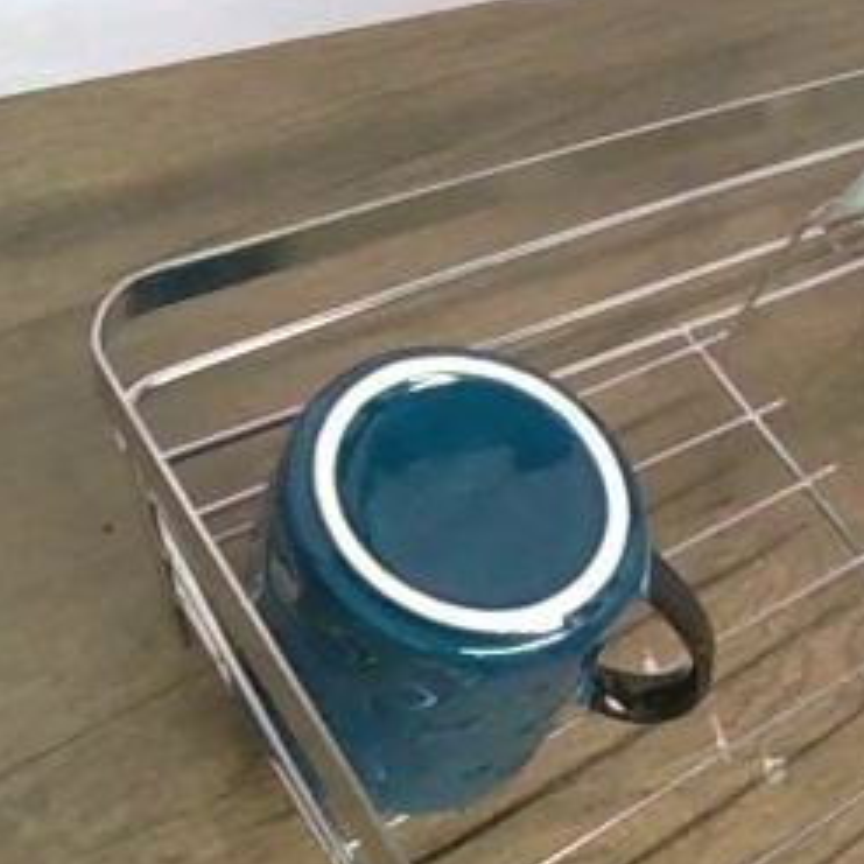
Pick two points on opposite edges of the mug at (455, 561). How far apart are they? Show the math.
True size ≈ 9.3 cm
Endpoints: (357, 369), (544, 733)
Size in pixels = √((544 − 357)² + (733 − 369)²) = 409 px
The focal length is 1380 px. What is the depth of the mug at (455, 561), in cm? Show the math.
Depth = focal length × true size / size in pixels = 1380 × 9.3 / 409 = 31.4 cm
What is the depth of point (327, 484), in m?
0.284
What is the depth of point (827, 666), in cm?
44.4
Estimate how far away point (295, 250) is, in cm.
32.7
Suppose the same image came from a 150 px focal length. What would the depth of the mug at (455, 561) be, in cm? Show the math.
Depth = focal length × true size / size in pixels = 150 × 9.3 / 409 = 3.4 cm
